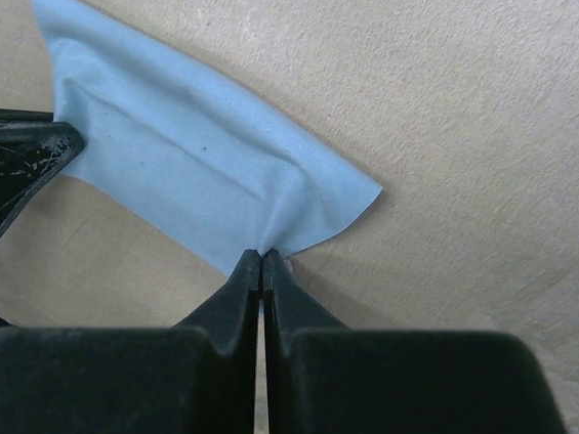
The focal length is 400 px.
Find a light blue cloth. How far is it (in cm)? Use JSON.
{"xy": [189, 149], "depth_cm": 14.8}
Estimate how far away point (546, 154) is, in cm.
11.7
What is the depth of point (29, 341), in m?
0.034
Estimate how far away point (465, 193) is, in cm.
12.7
